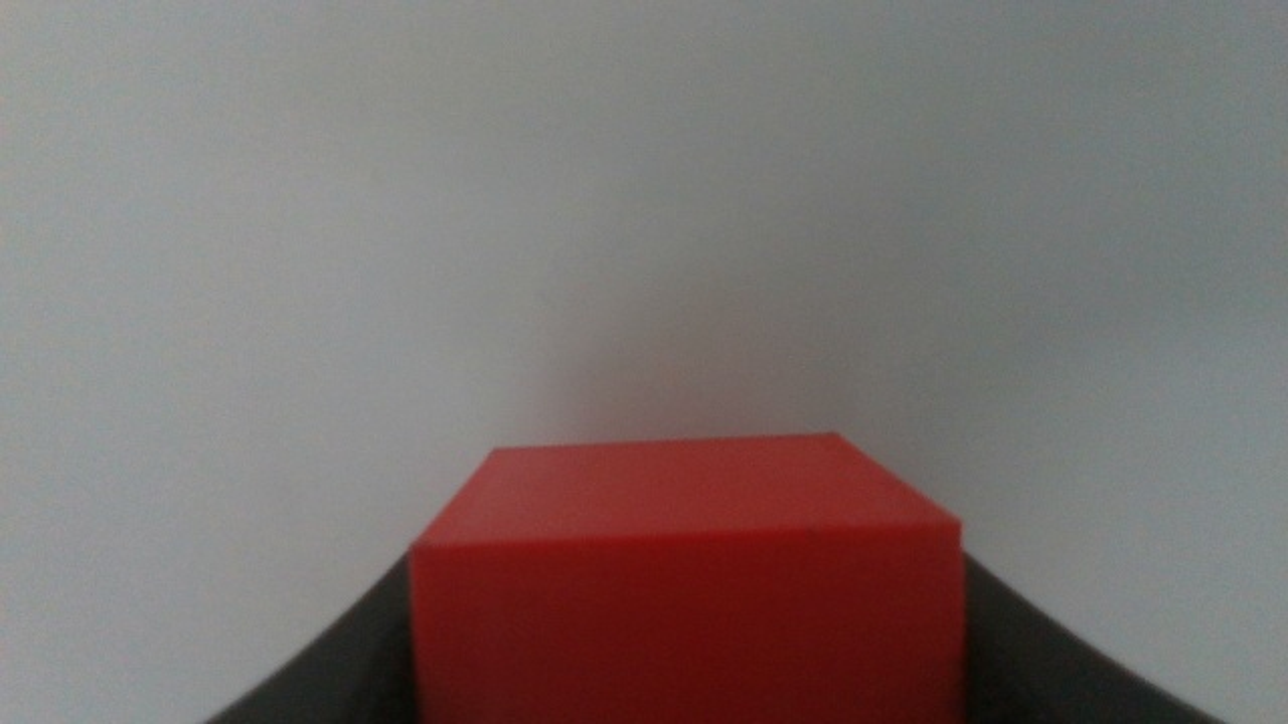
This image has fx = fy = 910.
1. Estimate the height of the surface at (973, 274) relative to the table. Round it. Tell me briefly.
It's 0 in up.
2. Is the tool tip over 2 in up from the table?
No.
